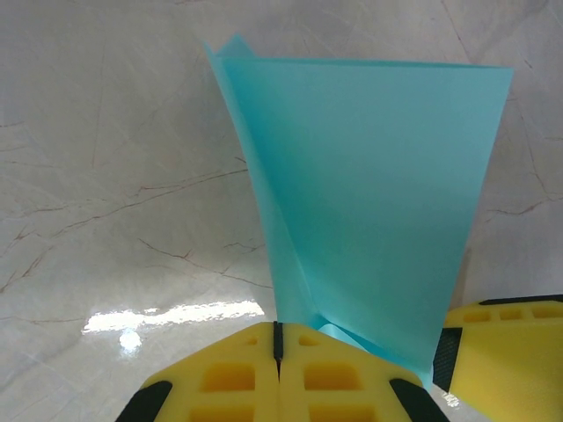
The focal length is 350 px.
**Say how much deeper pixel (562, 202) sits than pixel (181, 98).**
about 5.0 centimetres

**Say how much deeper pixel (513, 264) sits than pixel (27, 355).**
about 4.5 centimetres

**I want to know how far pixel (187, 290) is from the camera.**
about 12.3 centimetres

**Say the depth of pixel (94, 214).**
about 10.9 centimetres

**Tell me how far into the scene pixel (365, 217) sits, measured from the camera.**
about 10.9 centimetres

